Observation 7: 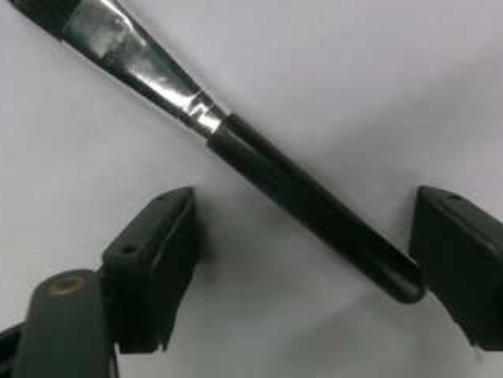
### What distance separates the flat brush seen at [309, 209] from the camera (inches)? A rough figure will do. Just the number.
3

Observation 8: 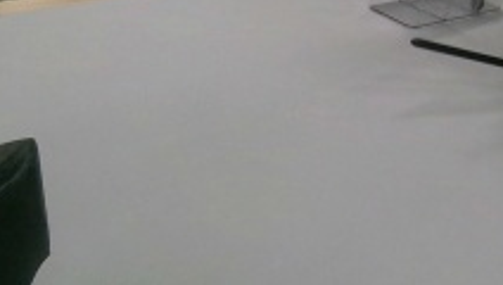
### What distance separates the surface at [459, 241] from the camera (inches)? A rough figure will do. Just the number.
10

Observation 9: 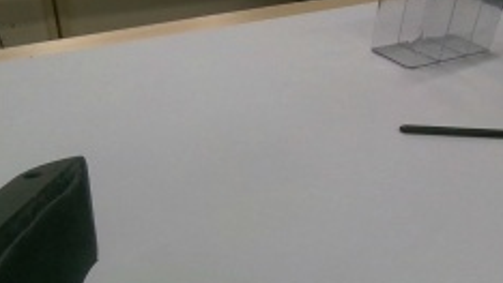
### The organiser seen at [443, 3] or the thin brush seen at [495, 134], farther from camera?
organiser

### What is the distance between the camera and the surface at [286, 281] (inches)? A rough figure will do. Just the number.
9

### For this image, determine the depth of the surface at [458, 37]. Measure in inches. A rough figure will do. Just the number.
18

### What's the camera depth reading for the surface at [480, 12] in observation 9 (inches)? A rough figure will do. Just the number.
18

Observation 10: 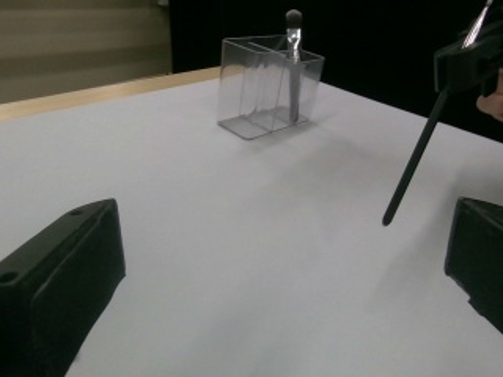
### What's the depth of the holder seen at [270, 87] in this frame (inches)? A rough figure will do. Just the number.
15

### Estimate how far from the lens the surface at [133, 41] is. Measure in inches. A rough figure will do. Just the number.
63

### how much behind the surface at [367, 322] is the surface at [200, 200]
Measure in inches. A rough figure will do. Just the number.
3

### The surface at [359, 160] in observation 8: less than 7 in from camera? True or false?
False.

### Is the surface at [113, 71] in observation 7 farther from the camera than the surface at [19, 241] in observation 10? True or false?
False.

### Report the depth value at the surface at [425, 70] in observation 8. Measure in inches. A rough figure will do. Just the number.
15

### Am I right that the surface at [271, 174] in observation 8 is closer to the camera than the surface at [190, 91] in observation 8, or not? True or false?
True.

